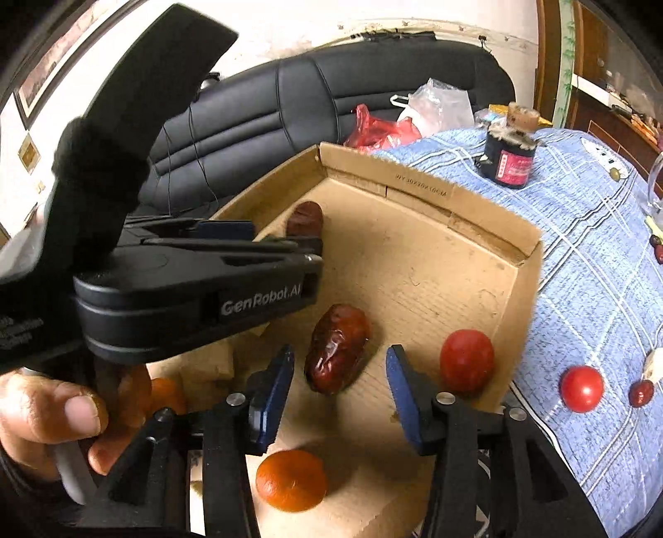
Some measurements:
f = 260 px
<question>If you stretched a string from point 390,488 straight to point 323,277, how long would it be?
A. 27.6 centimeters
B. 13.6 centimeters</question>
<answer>B</answer>
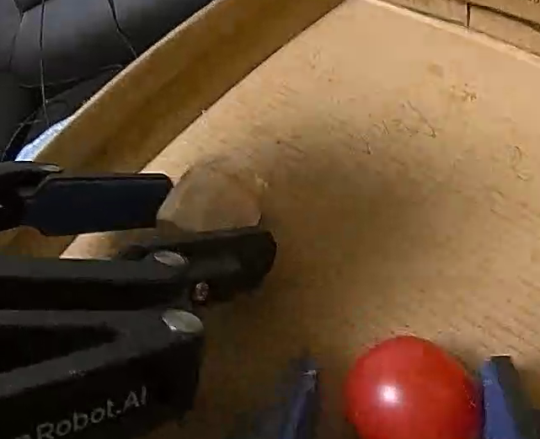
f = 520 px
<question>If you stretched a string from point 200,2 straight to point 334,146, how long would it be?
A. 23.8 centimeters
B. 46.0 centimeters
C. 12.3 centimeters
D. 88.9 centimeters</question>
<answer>D</answer>
